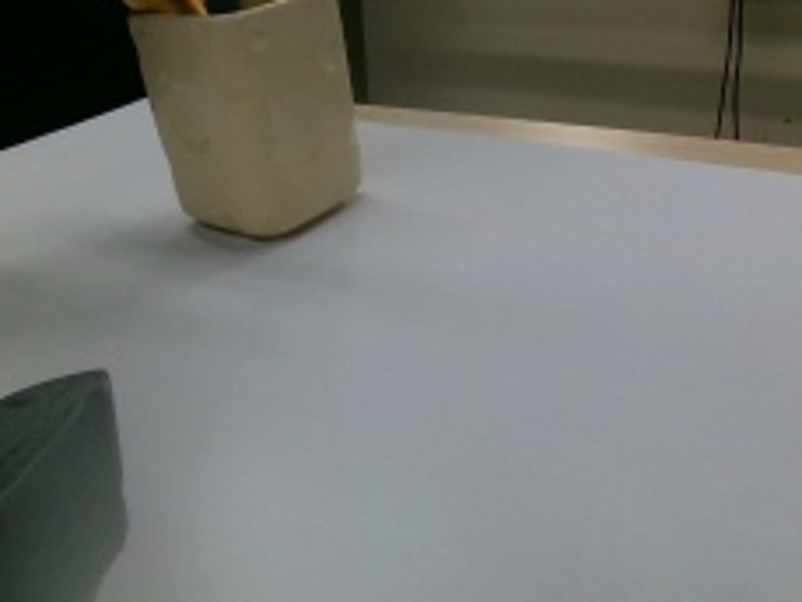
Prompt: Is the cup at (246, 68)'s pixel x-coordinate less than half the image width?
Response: Yes.

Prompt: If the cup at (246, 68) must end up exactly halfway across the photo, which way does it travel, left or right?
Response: Right.

